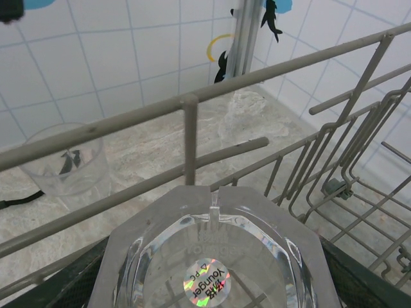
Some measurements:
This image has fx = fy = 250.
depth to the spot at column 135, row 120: 76 millimeters
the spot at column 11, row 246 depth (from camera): 84 millimeters
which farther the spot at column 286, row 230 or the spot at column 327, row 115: the spot at column 327, row 115
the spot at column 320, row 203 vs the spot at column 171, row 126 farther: the spot at column 171, row 126
